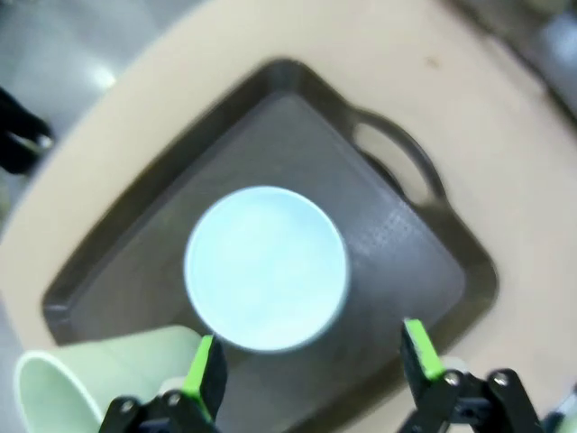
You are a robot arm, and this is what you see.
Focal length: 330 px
Q1. How much distance lies between pixel (362, 287) and pixel (279, 278), point to point? [centimeters] Number only.
A1. 7.8

Q2. Estimate the camera's range to pixel (133, 136). [centimeters] Number only.
A2. 31.1

Q3. For this image, determine the depth of pixel (508, 179). [centimeters] Number only.
A3. 24.3

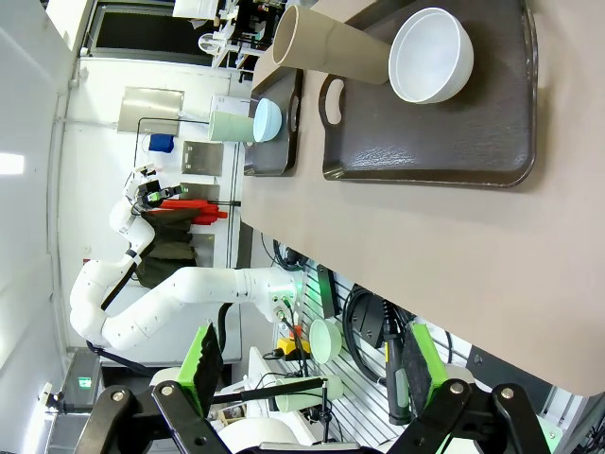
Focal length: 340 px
Q4. How much distance lies between pixel (491, 194) and pixel (377, 253), point to point? [centimeters] Number only.
A4. 20.8

Q5. Estimate the camera's range to pixel (491, 194). [centimeters] Number only.
A5. 31.2

Q6. For this image, determine the depth of pixel (423, 195). [centimeters] Number only.
A6. 40.4

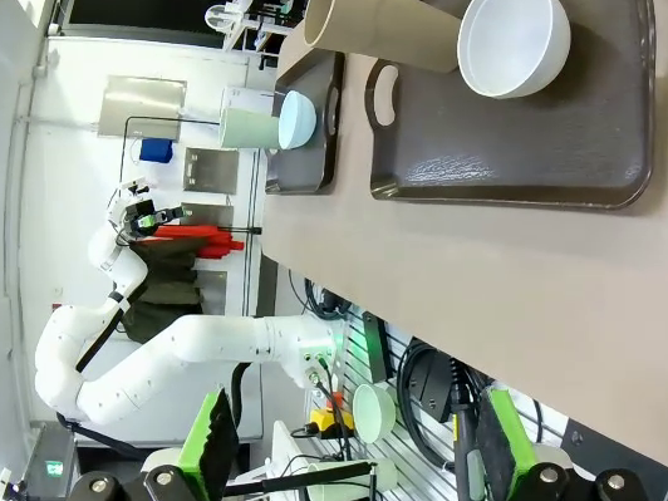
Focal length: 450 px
Q7. How much distance lies between pixel (389, 171) and pixel (634, 263), point to point? [centimeters] Number only.
A7. 36.0

Q8. Estimate the camera's range to pixel (389, 171). [centimeters] Number only.
A8. 58.6

Q9. For this image, determine the depth of pixel (379, 55). [centimeters] Number only.
A9. 43.3

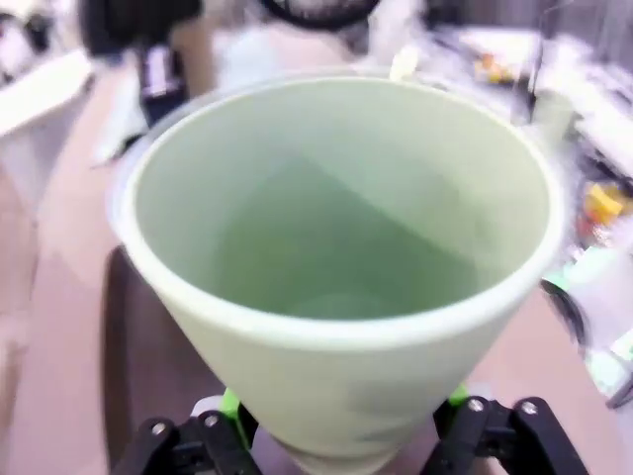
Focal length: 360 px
Q10. How much distance lies between pixel (603, 188) and pixel (243, 200), point to point? [centimeters] Number only.
A10. 69.2

Q11. Estimate the camera's range to pixel (383, 387). [centimeters] Number only.
A11. 5.6

Q12. For this image, determine the depth of pixel (117, 444). [centimeters] Number only.
A12. 24.3

